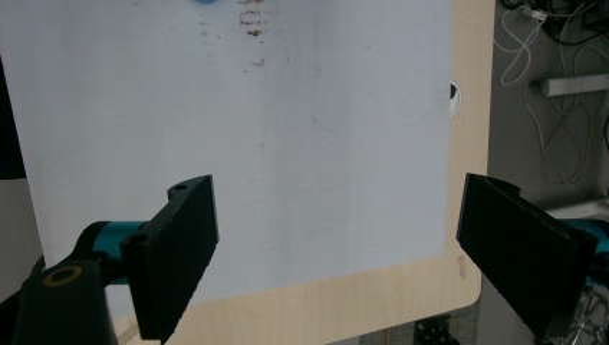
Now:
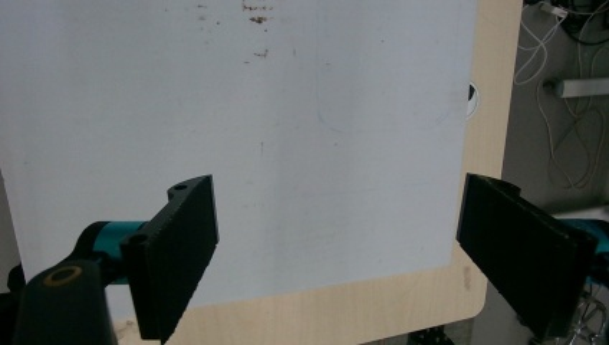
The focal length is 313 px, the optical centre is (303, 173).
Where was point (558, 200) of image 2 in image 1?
[552, 196]
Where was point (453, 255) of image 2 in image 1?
[447, 244]
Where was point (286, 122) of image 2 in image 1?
[283, 124]
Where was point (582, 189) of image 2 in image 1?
[575, 183]
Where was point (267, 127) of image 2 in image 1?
[266, 129]
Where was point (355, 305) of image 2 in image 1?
[356, 296]
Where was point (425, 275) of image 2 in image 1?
[421, 265]
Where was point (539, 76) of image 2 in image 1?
[525, 77]
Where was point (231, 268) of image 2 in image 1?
[238, 262]
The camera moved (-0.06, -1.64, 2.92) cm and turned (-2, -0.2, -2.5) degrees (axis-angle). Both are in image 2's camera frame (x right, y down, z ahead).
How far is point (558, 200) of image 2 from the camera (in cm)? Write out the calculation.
In image 1: (552, 196)
Lens distortion: small
Corrected for the turn = (552, 196) rotated by (2, 0.2, 2.5) degrees = (552, 196)
Disparity in x = 552 - 558 = -6 px, too small to triangulate
Estimated depth ≈ 146.5 cm
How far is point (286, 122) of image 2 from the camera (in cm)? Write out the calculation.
In image 1: (283, 124)
Lens distortion: small
Corrected for the turn = (283, 124) rotated by (2, 0.2, 2.5) degrees = (286, 112)
Disparity in y = 112 - 122 = -10 px
Pixels from centre = 112 - 173 = -61 px
Depth = (focal length × move down - pixels from centre × move ahead) / disparity = (313 × (-1.64) - (-61) × 2.92) / (-10) = (-513.32 - (-178.12)) / (-10) = -335.2 / (-10) = 33.5 cm
